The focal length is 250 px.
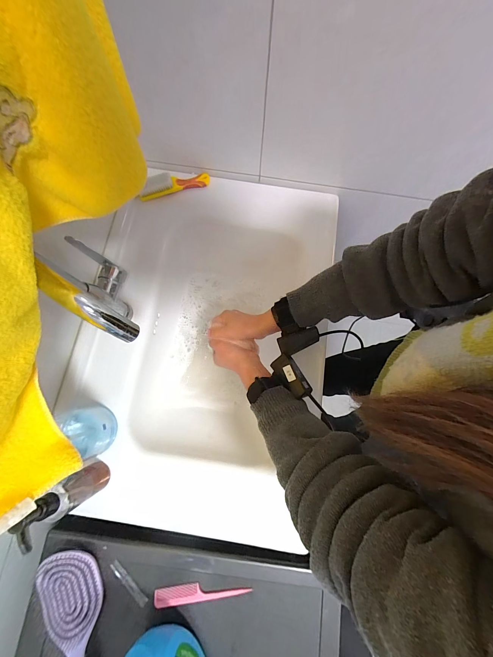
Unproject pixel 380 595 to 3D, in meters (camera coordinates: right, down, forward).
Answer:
(0.090, 0.179, 0.168)

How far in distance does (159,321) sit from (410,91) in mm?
597

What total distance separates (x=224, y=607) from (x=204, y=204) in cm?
74.0

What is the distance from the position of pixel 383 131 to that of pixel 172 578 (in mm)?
831

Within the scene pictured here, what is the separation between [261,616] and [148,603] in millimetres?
178

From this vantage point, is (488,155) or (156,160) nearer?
(488,155)

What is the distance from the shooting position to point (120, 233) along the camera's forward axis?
0.523m

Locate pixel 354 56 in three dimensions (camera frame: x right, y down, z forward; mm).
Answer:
(152, -383, 354)

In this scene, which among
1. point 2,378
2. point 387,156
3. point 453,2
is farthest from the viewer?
point 387,156

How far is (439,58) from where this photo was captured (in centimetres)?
33.7

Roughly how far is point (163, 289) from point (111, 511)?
433 mm

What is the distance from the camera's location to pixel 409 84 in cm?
37.1

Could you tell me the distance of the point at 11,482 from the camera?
0.791 feet

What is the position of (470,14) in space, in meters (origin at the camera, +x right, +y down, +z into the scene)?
(0.264, -0.369, 0.295)

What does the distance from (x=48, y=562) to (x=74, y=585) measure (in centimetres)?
5.6

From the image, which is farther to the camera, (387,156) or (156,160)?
(156,160)

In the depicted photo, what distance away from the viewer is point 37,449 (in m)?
0.273

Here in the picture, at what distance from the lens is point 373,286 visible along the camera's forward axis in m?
0.348

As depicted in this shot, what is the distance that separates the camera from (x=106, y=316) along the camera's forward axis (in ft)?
0.828

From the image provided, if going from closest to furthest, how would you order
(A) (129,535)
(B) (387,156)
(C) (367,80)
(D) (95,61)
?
1. (D) (95,61)
2. (C) (367,80)
3. (A) (129,535)
4. (B) (387,156)

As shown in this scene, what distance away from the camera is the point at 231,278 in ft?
2.035

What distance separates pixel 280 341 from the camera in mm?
421
